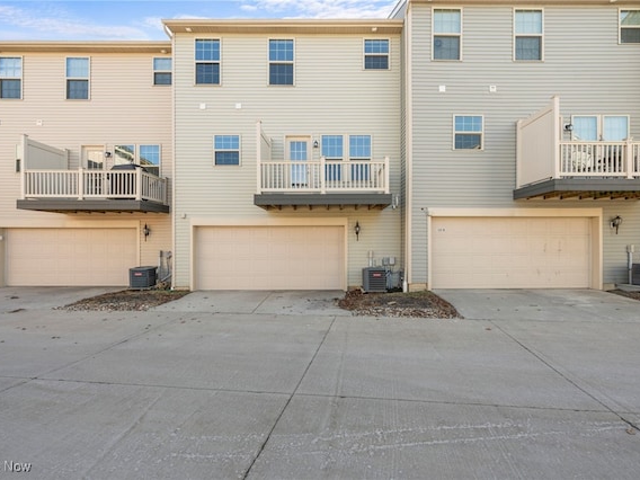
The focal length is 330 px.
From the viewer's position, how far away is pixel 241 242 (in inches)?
401

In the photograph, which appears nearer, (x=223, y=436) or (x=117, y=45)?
(x=223, y=436)

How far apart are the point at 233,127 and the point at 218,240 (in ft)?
11.3

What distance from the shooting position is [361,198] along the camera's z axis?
8590 millimetres

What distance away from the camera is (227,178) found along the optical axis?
1005 cm

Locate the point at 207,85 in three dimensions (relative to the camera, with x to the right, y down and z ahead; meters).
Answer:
(-3.37, -4.68, 10.08)

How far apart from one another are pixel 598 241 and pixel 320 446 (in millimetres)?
10396

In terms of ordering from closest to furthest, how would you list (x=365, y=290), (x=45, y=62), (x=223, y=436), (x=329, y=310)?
(x=223, y=436), (x=329, y=310), (x=365, y=290), (x=45, y=62)

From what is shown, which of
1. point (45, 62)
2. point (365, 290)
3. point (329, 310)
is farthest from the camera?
point (45, 62)

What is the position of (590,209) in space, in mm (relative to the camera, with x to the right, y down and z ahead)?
(7683, -874, 9137)

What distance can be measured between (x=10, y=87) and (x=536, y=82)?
1636cm

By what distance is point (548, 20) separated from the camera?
30.1 ft

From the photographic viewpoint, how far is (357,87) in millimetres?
9973

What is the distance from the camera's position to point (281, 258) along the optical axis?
10.1 metres

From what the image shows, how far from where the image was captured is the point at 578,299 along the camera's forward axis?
800 cm

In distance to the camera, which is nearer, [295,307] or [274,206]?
[295,307]

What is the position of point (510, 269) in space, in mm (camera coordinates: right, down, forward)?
(5522, 866, 9377)

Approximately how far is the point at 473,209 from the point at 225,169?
7.35 m

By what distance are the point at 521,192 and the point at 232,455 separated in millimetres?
9236

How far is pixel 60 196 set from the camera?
9.54 m

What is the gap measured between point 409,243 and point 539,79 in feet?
19.5

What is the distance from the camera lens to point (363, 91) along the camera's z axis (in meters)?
9.98

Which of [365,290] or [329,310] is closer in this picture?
[329,310]
